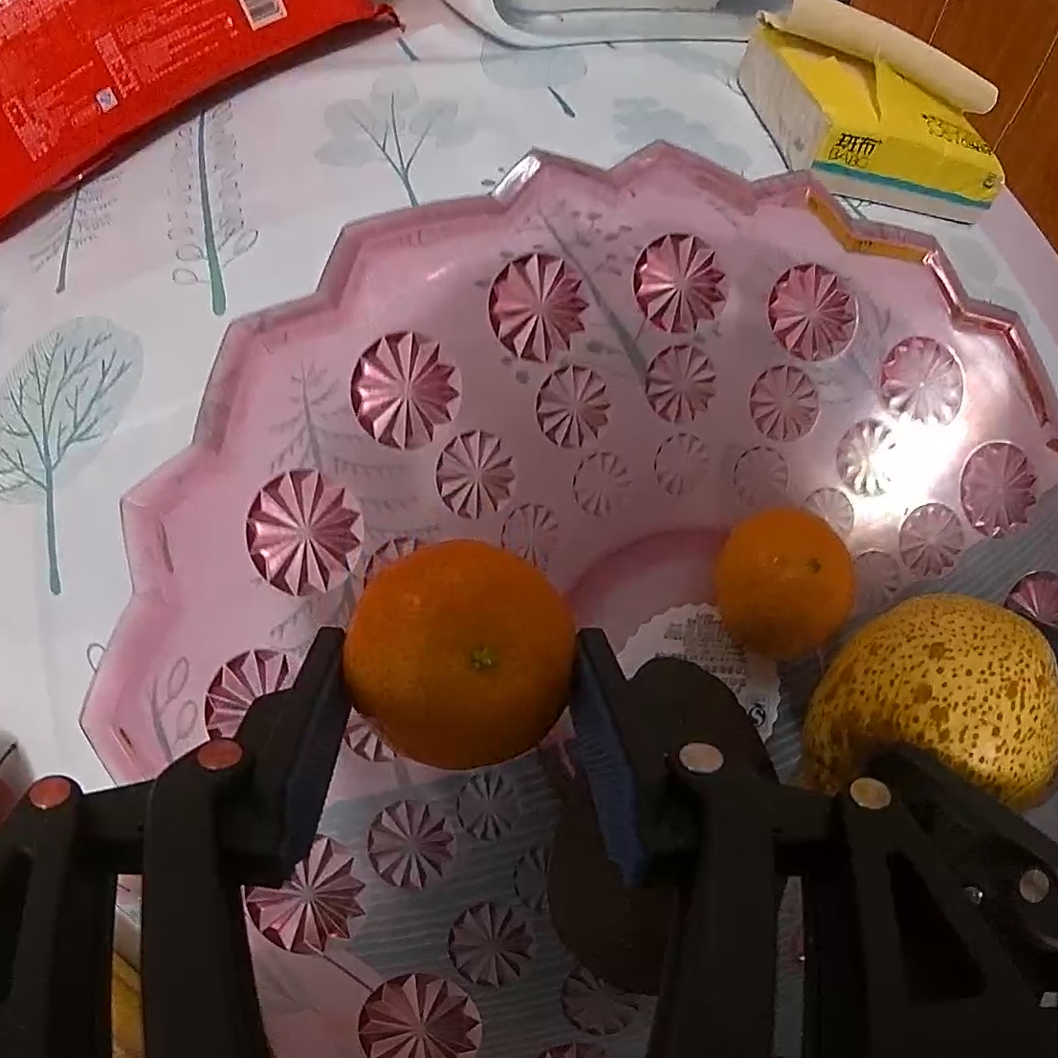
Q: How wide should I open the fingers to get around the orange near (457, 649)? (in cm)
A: 4.2 cm
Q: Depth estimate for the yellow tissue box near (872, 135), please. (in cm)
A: 17.8 cm
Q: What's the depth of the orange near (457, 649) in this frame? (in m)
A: 0.097 m
